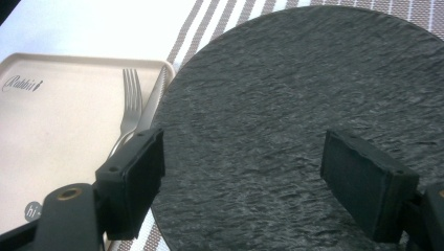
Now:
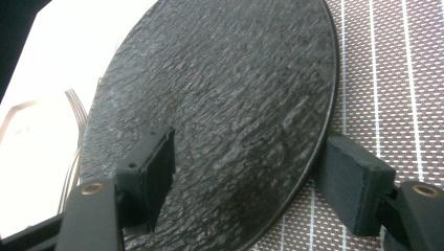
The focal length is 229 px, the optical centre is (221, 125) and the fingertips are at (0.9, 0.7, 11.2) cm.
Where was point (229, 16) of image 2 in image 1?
[351, 56]
